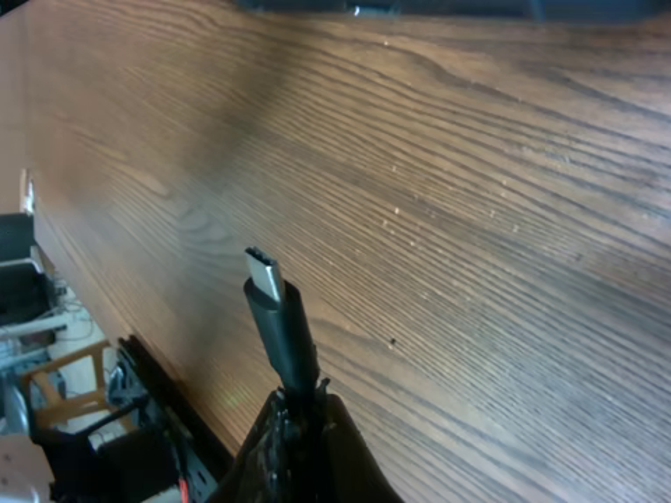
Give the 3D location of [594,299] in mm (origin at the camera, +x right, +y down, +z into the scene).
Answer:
(107, 20, 191)

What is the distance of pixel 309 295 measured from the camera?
0.31 metres

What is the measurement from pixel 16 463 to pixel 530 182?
36.7 centimetres

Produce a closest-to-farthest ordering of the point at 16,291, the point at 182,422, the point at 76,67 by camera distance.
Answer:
the point at 182,422 < the point at 76,67 < the point at 16,291

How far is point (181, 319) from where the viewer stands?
44.5 centimetres

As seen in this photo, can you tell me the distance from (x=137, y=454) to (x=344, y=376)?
0.753 ft

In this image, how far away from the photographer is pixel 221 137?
0.35 meters

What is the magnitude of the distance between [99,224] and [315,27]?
41.9 cm

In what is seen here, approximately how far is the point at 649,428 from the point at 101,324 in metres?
0.62

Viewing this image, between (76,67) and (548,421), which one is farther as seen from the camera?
(76,67)

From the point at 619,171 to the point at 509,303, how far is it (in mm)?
73

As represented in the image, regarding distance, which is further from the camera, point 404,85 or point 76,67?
point 76,67

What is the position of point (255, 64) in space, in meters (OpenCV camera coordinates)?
(-0.056, -0.130, 0.313)

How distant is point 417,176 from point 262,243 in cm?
14.2

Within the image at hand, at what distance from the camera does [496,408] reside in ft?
0.75

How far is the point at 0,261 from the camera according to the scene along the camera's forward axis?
9.855 ft

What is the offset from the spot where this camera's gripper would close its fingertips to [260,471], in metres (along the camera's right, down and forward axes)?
(-0.006, -0.004, -0.033)

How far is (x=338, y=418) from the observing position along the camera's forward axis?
0.08 metres

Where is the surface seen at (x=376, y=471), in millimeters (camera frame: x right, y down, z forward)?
(6, 30, 63)

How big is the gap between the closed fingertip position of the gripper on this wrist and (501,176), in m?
0.16

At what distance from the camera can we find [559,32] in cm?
18.5

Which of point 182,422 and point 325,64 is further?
point 182,422

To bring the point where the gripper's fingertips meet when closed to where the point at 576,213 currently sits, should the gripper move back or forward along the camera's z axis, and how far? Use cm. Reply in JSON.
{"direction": "forward", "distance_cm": 9.6}

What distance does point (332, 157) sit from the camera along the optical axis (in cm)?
27.7

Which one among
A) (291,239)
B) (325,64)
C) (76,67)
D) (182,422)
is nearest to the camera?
(325,64)

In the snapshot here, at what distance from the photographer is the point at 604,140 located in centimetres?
18.0

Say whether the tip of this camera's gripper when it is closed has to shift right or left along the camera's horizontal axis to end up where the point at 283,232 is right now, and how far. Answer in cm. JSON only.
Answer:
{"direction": "left", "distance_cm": 3.3}
